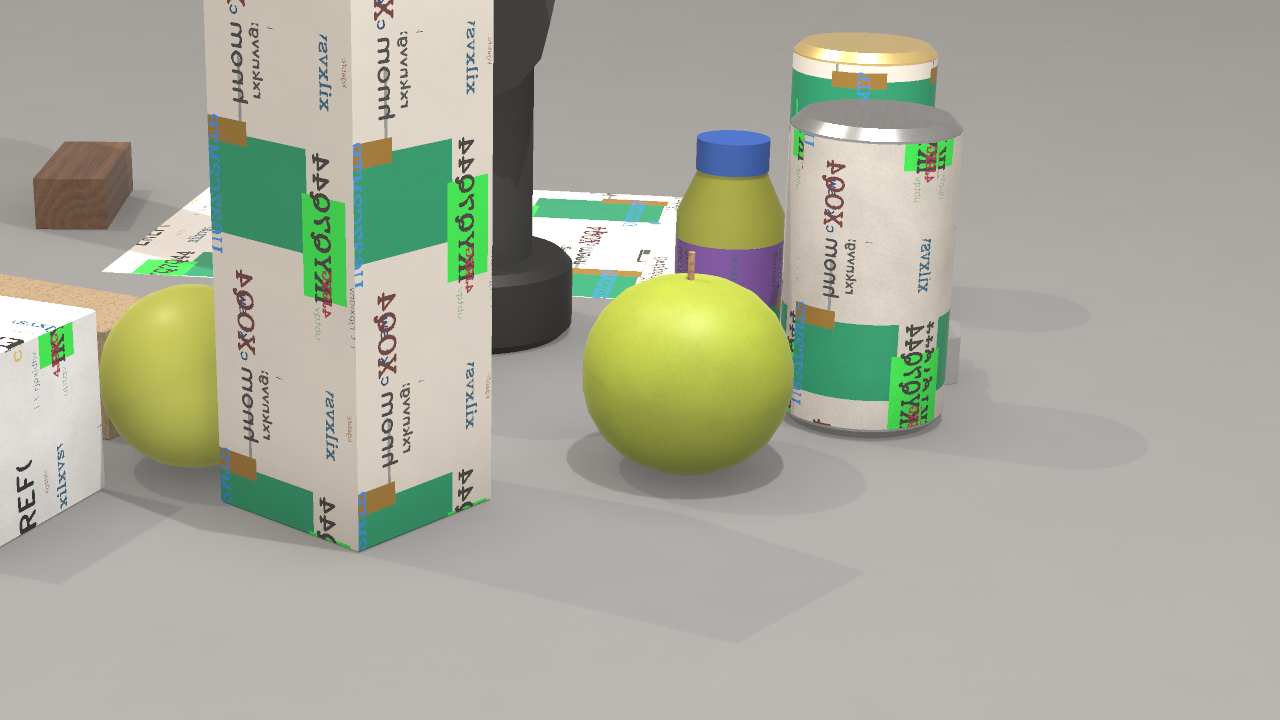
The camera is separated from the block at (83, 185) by 109.8 cm.
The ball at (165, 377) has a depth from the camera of 74.7 cm.
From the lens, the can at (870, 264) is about 80.9 cm away.
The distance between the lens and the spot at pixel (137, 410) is 75.2 cm.
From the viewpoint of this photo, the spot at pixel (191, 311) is 75.6 cm away.
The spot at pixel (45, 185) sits 109.6 cm from the camera.
